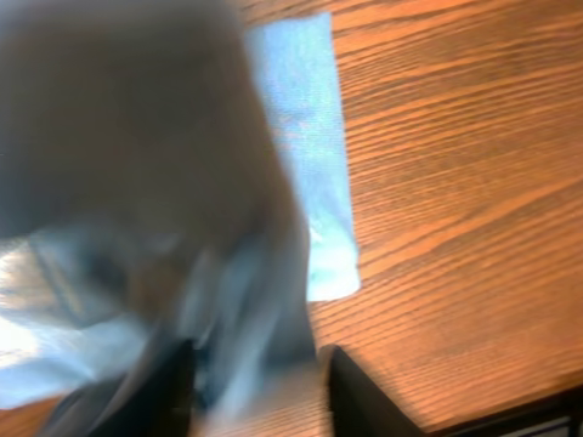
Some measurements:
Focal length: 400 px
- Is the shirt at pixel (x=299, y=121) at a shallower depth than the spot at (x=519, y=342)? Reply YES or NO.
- YES.
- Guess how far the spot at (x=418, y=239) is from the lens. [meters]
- 0.253 meters.
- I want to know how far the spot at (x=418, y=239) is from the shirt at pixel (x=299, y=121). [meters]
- 0.109 meters.
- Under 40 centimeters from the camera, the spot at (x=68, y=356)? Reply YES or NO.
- YES.
